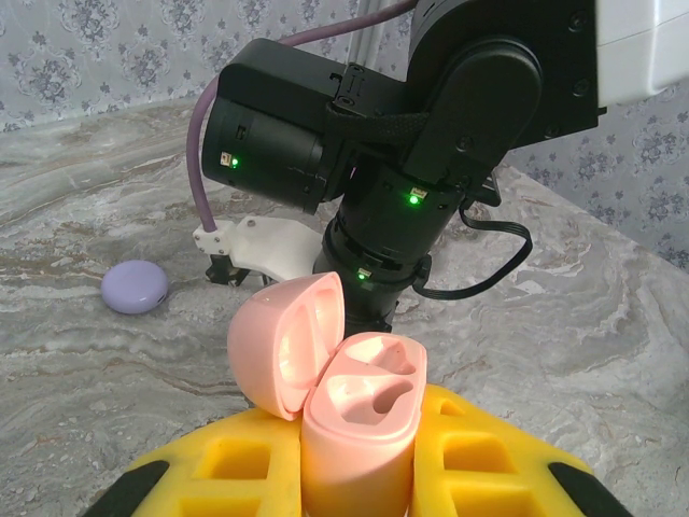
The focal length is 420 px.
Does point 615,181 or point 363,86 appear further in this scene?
point 615,181

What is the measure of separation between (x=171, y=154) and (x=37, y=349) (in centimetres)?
27.1

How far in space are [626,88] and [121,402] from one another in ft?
1.095

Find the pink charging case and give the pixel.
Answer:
(362, 415)

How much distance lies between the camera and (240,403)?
30.8 cm

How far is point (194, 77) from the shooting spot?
61.6 centimetres

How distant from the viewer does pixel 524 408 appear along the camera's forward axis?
0.357 meters

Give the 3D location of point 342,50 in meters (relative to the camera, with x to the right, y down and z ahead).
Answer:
(-0.014, -0.408, 0.821)

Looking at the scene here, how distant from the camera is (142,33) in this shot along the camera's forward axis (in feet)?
1.737

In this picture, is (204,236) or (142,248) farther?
(142,248)

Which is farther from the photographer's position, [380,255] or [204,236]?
[204,236]

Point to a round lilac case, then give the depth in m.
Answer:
(134, 288), 0.334 m

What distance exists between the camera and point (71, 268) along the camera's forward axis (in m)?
0.356

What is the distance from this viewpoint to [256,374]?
0.070m

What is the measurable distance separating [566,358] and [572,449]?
0.095m

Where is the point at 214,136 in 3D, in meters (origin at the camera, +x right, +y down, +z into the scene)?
(-0.060, -0.055, 0.187)

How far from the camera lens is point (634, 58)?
14.4cm

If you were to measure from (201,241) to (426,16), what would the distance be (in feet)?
0.580

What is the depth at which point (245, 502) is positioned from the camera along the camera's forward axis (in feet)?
0.181
